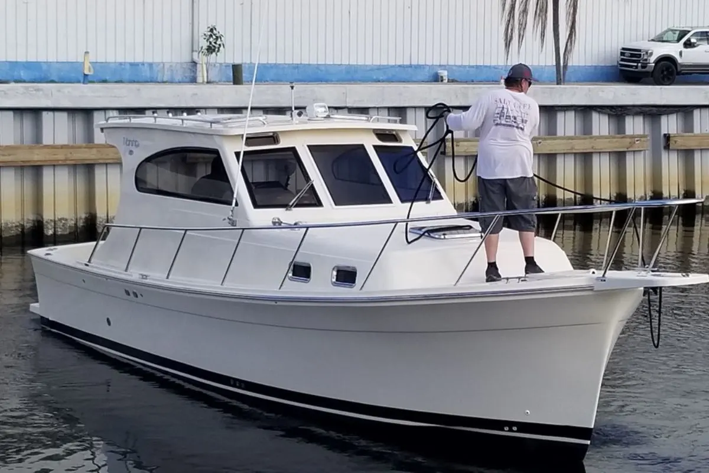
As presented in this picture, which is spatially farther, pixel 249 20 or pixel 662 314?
pixel 249 20

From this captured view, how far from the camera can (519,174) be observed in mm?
8898

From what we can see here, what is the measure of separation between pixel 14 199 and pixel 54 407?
8.49m

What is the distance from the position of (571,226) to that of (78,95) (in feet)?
27.5

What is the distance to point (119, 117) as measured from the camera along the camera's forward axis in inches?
462

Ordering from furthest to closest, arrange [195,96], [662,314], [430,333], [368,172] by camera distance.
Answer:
1. [195,96]
2. [662,314]
3. [368,172]
4. [430,333]

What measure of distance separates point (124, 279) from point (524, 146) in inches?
152

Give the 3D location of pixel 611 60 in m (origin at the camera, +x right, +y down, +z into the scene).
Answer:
(6.31, -4.31, 30.16)

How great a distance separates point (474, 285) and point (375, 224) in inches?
53.2

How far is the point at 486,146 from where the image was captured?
8906 mm

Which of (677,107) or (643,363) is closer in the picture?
(643,363)

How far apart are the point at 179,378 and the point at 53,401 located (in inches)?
43.0

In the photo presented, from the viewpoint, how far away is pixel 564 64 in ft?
82.1

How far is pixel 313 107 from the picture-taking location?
11.0m

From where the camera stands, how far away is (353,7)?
86.7 ft

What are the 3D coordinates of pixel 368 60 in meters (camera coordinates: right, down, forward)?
(0.32, -3.84, 26.89)

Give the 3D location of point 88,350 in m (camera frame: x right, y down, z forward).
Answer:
(-2.59, 1.11, 11.98)

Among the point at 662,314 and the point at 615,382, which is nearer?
the point at 615,382

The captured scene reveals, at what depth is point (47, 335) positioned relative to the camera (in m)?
12.5

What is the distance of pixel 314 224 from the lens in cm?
945

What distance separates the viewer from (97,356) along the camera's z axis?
11.8m

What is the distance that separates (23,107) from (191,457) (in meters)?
10.2

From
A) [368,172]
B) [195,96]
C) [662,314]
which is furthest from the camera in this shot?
[195,96]
